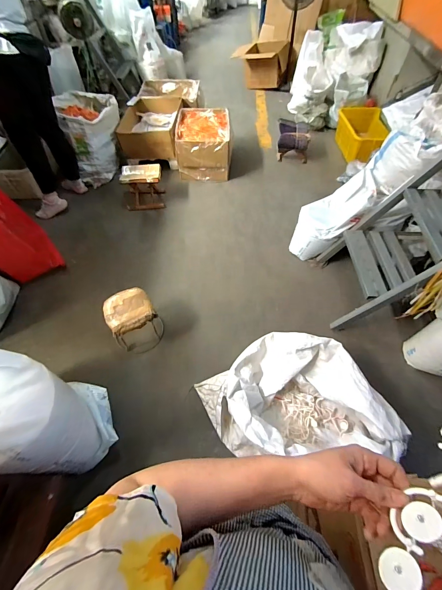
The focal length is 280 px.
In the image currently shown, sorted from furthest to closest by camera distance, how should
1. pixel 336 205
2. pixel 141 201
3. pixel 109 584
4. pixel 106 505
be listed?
pixel 141 201, pixel 336 205, pixel 106 505, pixel 109 584

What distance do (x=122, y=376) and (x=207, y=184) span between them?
148.8 cm

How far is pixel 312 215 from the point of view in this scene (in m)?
1.776

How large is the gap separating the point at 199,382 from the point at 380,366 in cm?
94.0

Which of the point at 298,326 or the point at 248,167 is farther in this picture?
the point at 248,167

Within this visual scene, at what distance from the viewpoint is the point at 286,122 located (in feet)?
7.494

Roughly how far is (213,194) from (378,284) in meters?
1.315

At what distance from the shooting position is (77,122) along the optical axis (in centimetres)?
186.5

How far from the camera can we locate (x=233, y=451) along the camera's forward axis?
1.239 meters

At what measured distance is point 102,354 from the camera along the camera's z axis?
142.5 centimetres

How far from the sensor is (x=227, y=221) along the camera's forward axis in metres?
2.029

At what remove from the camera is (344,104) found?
233.7 centimetres

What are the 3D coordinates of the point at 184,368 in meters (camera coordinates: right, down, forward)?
(-0.188, 0.374, 1.447)

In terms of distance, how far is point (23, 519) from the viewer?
3.202ft

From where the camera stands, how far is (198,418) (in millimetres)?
1332

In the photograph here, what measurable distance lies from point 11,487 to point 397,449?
1.361 meters

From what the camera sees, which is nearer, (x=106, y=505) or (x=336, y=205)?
(x=106, y=505)

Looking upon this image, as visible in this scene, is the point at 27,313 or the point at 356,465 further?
the point at 27,313

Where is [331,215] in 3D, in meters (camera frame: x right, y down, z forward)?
(0.667, -0.481, 1.703)

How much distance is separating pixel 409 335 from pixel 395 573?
1485mm

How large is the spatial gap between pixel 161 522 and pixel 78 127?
226.5cm

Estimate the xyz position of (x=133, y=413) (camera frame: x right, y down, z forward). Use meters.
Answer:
(-0.410, 0.556, 1.332)

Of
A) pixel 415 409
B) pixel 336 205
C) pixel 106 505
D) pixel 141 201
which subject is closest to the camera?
pixel 106 505
